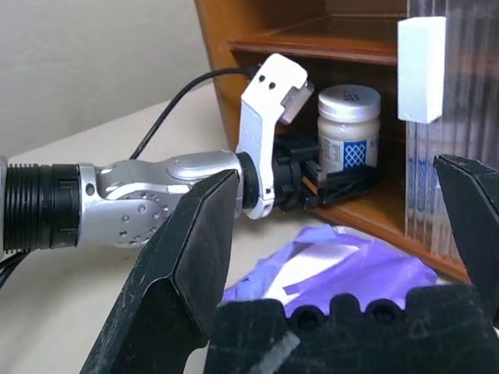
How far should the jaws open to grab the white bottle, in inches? 1.9 inches.
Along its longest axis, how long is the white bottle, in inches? 2.8 inches.
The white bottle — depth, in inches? 11.0 inches.
